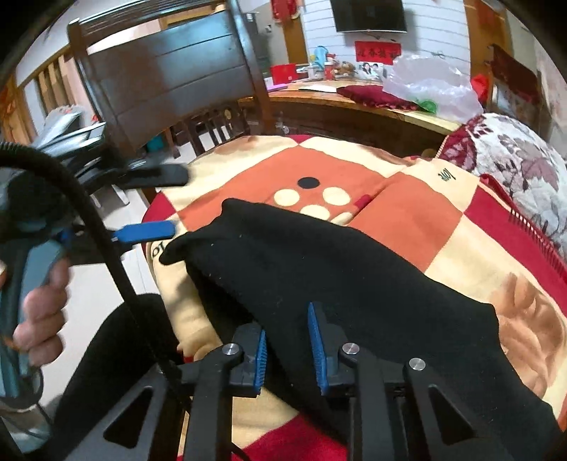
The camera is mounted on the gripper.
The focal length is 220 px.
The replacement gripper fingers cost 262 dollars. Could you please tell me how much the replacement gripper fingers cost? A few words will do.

262 dollars

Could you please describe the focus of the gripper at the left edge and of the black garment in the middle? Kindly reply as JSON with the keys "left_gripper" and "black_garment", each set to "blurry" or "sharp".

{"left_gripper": "blurry", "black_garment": "sharp"}

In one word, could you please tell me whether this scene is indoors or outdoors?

Indoors

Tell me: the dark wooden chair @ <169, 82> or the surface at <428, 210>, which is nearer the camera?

surface at <428, 210>

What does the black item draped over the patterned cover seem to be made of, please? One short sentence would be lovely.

It seems to be made of soft fabric.

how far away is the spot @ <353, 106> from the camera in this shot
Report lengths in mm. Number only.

611

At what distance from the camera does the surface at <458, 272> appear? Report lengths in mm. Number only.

166

